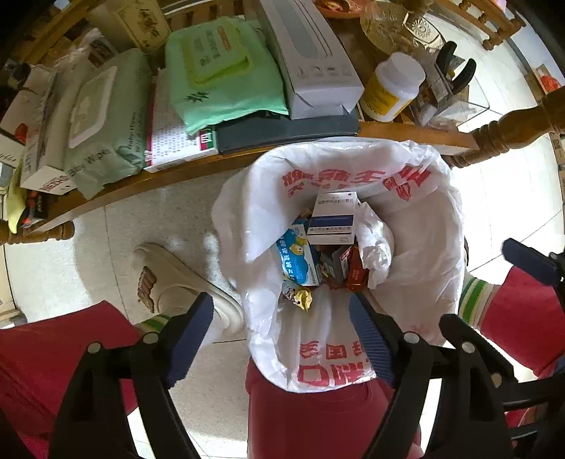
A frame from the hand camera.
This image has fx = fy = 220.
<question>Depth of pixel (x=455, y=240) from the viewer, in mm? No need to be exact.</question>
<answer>~171 mm</answer>
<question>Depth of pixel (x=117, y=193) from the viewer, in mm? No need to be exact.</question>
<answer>~215 mm</answer>
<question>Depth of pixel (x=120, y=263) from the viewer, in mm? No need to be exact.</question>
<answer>~388 mm</answer>
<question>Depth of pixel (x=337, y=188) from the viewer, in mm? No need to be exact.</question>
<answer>~257 mm</answer>
